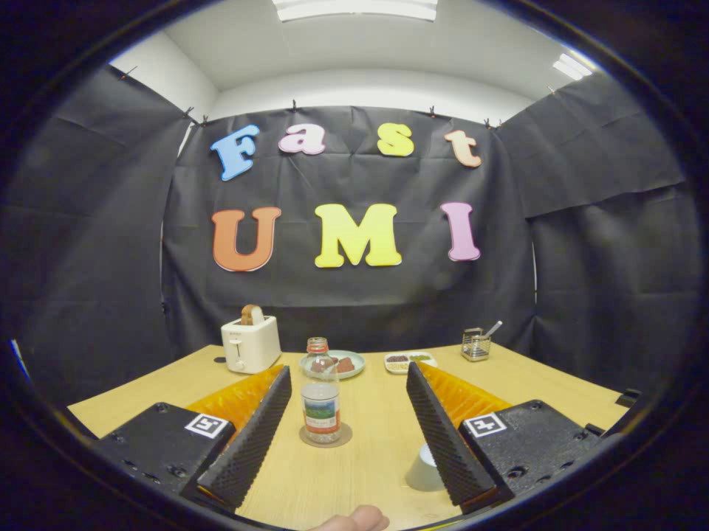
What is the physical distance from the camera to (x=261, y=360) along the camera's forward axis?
0.584 meters

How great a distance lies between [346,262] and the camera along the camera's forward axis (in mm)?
941

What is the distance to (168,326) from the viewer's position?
0.804 m

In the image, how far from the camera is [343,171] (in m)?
1.012

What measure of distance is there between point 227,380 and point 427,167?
1.243 metres

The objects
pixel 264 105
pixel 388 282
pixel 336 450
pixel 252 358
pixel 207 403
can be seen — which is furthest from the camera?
pixel 264 105

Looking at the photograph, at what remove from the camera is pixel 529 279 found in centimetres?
97.4

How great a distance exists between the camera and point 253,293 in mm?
882

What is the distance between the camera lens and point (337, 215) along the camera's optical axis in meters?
0.974

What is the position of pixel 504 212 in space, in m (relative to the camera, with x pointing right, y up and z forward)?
(0.757, 0.318, 1.034)

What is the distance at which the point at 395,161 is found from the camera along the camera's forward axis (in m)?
1.042

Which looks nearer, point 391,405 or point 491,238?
point 391,405

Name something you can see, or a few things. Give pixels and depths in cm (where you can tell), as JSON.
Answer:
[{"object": "light wood-grain table", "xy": [379, 457]}, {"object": "wire basket", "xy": [475, 344]}, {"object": "toaster", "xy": [249, 344], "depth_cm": 56.9}, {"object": "cup", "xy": [425, 468]}, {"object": "brown coaster", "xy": [345, 434], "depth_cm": 31.4}, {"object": "clear bottle", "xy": [322, 398]}]

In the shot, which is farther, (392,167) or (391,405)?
(392,167)

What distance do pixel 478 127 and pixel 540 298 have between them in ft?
3.917

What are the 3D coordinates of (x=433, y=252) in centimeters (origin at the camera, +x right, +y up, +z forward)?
(32.9, 6.4, 97.5)

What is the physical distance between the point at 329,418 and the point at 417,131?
1404 millimetres

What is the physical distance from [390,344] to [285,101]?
161.0 cm
